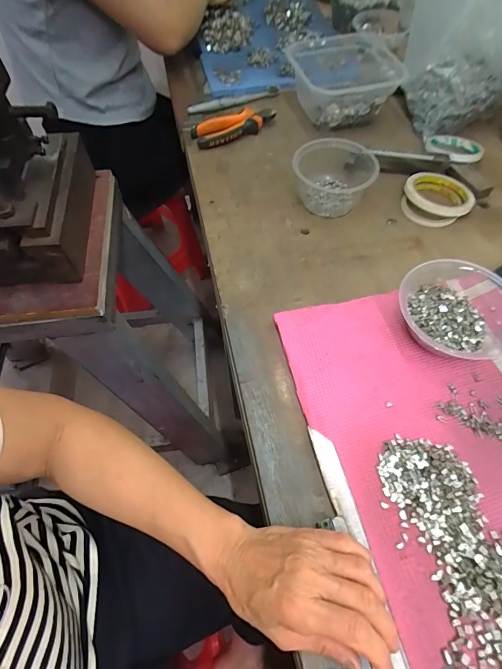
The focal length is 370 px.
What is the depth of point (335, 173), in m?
0.511
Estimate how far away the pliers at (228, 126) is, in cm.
63.8
